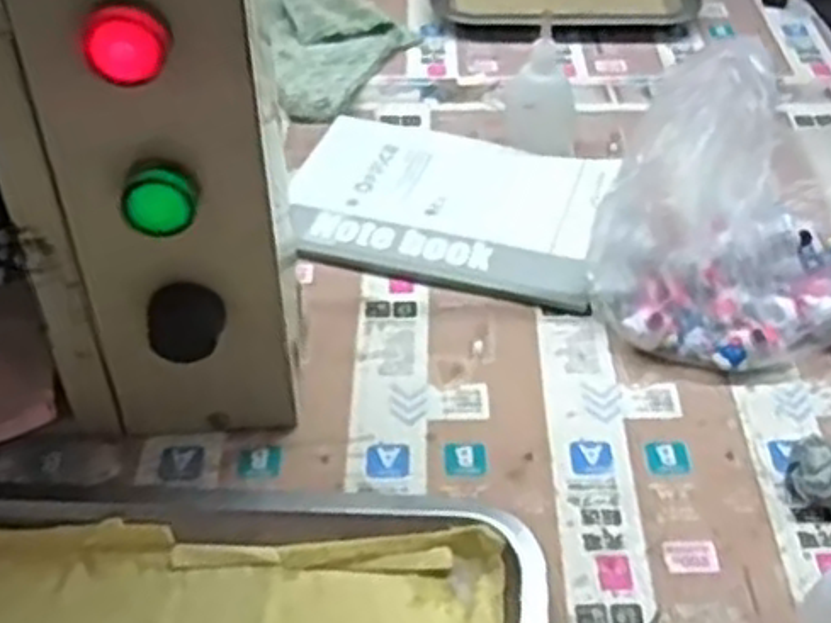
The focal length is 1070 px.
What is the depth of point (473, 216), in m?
0.636
